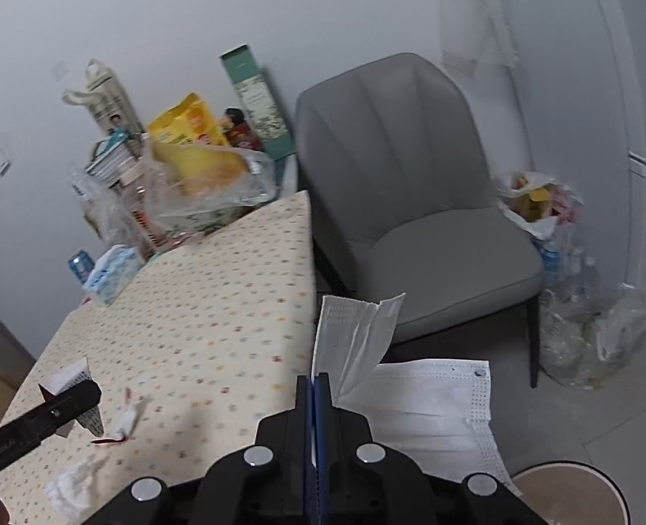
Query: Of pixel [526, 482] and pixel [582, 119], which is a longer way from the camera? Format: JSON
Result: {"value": "pixel [582, 119]"}
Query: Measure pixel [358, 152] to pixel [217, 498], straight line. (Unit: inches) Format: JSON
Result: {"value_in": 38.3}
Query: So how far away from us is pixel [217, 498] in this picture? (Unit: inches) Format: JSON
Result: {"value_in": 2.4}
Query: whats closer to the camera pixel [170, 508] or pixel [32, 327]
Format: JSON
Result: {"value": "pixel [170, 508]"}
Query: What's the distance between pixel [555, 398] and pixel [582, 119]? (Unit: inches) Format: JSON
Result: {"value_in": 29.7}
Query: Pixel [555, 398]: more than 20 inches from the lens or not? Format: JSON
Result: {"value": true}
